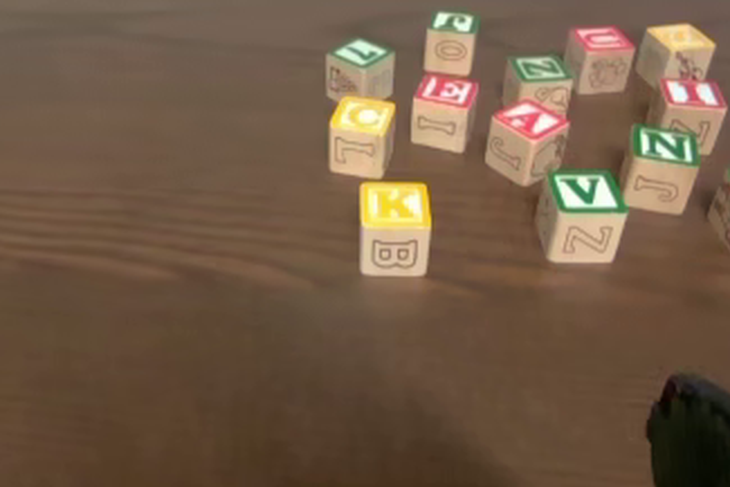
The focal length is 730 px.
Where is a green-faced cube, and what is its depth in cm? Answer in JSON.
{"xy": [360, 61], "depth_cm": 42.5}
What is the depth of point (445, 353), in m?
0.294
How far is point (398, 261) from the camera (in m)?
0.325
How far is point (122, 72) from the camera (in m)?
0.489
